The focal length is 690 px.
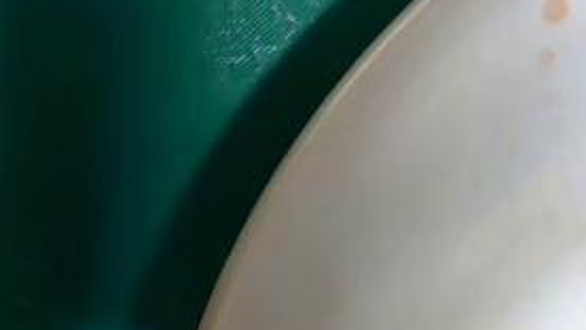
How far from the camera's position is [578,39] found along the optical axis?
0.326 ft

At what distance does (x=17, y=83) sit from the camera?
0.299 feet

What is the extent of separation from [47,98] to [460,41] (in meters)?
0.06

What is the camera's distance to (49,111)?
3.65 inches

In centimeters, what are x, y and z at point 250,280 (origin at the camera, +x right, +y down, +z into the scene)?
(-0.6, 1.6, 9.4)

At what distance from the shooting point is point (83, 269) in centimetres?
9.7

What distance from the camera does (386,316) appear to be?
0.10 meters

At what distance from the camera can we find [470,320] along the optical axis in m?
0.10

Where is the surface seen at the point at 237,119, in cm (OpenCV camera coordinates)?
(-0.8, -0.6, 9.9)

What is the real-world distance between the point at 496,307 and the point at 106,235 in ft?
0.19

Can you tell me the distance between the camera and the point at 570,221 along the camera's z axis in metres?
0.10

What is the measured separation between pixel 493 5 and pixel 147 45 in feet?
0.15

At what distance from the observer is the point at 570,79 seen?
0.10 m

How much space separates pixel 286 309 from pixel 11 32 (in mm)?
53

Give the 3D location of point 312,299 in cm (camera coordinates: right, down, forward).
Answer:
(0.2, 1.9, 9.6)

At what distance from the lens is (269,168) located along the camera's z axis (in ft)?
0.33

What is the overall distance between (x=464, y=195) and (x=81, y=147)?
54mm
